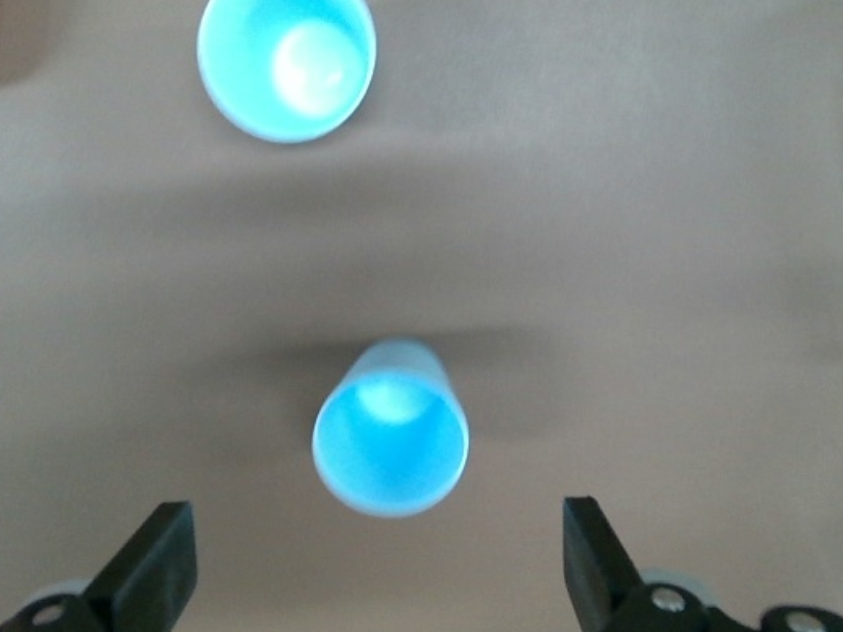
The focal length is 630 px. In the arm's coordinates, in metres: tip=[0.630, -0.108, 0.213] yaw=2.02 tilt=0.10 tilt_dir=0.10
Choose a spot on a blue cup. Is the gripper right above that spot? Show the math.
Blue cup: pixel (286, 31)
Going straight down, the gripper lands at: (413, 301)
Error right in the image ≈ -0.067 m
Error up in the image ≈ 0.154 m
Image right, in the arm's axes = (cos(yaw), sin(yaw)) = (cos(2.02), sin(2.02)) = (-0.434, 0.901)
Image up, in the arm's axes = (-sin(yaw), cos(yaw)) = (-0.901, -0.434)
Move = error right × image right + error up × image up = -0.067 × (-0.434, 0.901) + 0.154 × (-0.901, -0.434) = (-0.110, -0.127) m
New position = tip + move = (0.630, -0.108) + (-0.110, -0.127) = (0.520, -0.235) m
Distance to move = √((-0.110)² + (-0.127)²) = 0.168 m
Lined up (within 0.02 m)? 0.168 ≥ 0.02, so no
